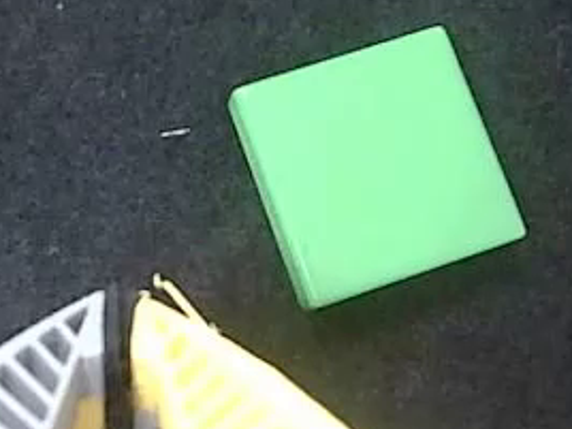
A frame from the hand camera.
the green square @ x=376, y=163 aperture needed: 1.4 in
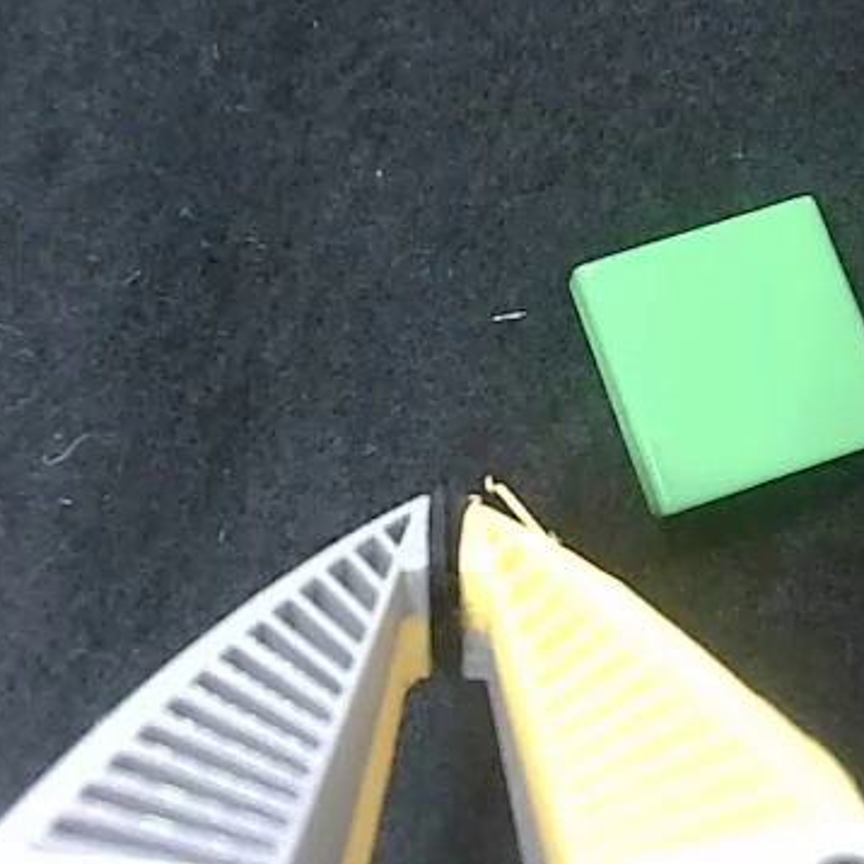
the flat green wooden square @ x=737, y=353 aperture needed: 1.4 in
